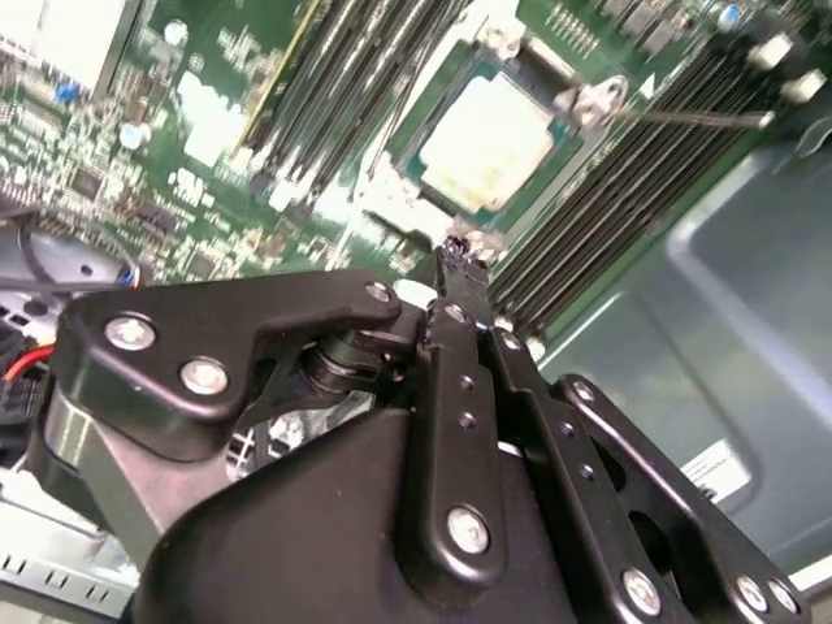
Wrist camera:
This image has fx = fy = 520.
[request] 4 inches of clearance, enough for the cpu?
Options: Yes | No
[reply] Yes
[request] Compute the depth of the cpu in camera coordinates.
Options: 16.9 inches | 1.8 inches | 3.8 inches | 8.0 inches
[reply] 8.0 inches
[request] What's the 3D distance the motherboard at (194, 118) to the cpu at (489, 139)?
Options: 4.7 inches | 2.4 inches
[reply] 4.7 inches
